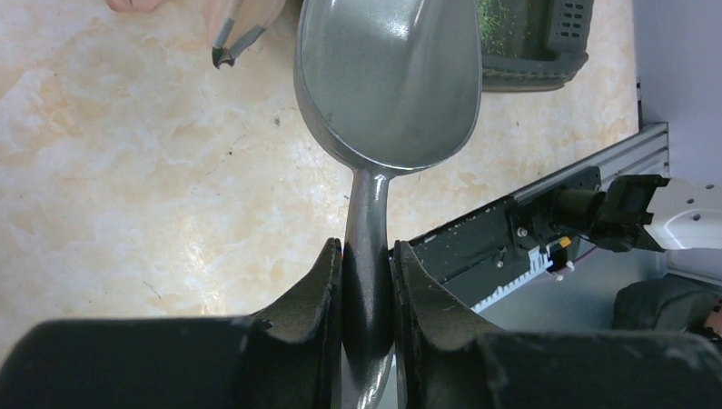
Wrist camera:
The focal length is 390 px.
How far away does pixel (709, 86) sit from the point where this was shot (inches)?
23.5

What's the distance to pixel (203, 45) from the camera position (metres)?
0.325

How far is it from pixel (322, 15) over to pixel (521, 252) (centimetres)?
46.1

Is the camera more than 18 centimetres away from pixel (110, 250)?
Yes

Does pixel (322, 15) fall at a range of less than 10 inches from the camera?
Yes

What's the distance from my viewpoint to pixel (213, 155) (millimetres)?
341

